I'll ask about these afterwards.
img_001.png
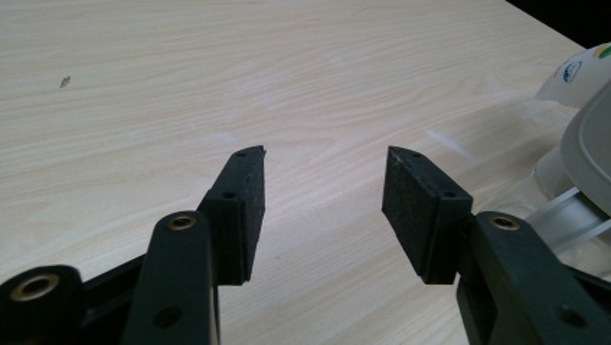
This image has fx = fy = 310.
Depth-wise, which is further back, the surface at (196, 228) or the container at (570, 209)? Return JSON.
{"result": "container at (570, 209)"}
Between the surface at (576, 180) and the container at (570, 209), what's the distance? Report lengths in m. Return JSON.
{"result_m": 0.015}
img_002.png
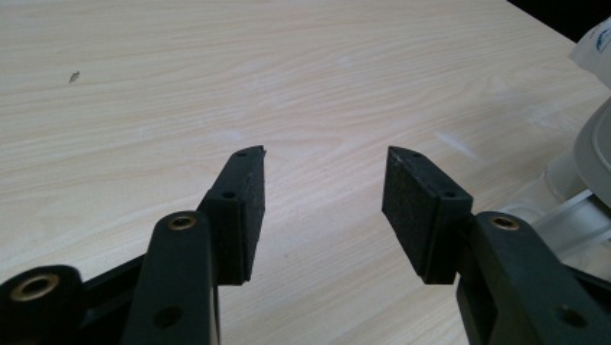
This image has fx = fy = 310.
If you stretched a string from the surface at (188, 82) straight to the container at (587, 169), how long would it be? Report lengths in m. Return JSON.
{"result_m": 0.290}
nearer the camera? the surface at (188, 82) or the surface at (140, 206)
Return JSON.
{"result": "surface at (140, 206)"}
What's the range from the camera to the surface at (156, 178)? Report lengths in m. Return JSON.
{"result_m": 0.220}
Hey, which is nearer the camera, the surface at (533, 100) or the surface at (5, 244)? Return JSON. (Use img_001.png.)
{"result": "surface at (5, 244)"}
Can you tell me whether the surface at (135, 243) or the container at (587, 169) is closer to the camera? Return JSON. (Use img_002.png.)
{"result": "container at (587, 169)"}
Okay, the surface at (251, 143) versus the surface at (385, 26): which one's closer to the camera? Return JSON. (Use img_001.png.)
{"result": "surface at (251, 143)"}
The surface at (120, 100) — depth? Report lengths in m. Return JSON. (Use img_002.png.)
{"result_m": 0.259}
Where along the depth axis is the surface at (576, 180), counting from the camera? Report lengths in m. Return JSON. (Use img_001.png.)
{"result_m": 0.150}
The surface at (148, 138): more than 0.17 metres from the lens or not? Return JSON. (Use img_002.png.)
{"result": true}
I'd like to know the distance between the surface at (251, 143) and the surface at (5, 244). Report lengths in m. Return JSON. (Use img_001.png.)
{"result_m": 0.165}
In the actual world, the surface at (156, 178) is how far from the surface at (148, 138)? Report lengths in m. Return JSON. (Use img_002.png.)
{"result_m": 0.040}
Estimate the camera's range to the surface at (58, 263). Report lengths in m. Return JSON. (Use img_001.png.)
{"result_m": 0.179}
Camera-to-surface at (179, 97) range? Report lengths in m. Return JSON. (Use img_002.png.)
{"result_m": 0.273}
